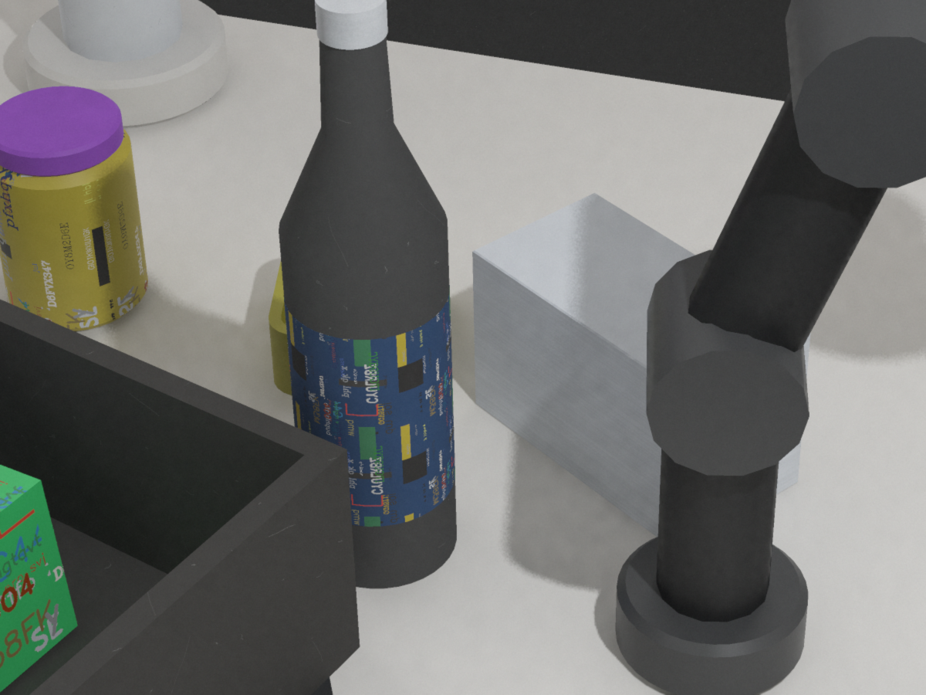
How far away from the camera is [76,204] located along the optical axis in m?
1.237

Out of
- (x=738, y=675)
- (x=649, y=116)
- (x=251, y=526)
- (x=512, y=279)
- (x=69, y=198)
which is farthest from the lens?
(x=649, y=116)

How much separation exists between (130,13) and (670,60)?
1.698 m

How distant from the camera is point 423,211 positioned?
1015 millimetres

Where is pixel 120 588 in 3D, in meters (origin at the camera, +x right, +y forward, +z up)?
(-0.166, 1.117, -0.117)

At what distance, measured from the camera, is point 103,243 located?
125.9 cm

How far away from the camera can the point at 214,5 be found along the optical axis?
321.4 cm

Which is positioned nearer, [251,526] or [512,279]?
[251,526]

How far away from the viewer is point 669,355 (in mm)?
956

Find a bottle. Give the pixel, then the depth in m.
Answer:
[373,308], 1.018 m

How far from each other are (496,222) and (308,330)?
1.156 feet

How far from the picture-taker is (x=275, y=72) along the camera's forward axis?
4.980 ft

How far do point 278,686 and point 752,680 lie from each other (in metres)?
0.214

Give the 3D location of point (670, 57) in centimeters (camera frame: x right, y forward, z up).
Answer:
(27.5, 307.1, 38.5)

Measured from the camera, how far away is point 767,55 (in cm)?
306.9

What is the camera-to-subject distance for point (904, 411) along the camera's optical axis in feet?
3.999

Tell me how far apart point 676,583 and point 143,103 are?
571 mm

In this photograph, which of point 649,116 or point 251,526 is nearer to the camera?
point 251,526
